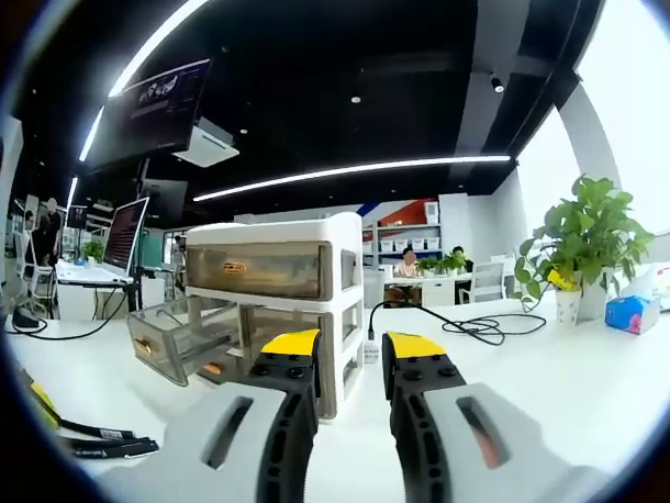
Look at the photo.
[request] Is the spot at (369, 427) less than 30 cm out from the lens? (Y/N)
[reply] Y.
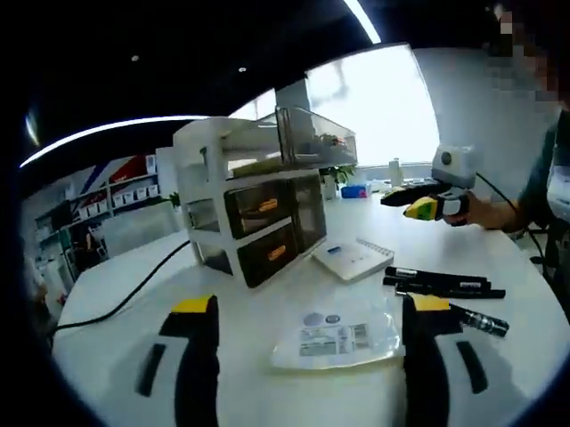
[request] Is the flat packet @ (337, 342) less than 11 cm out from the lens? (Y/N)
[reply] N.
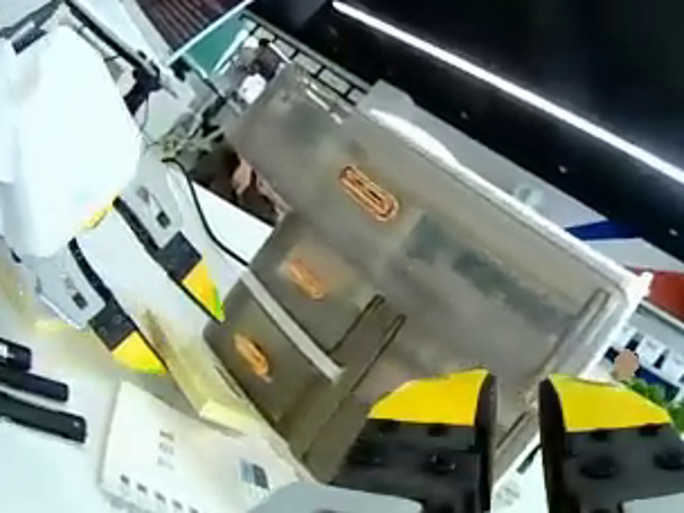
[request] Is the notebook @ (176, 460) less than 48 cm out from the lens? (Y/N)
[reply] Y.
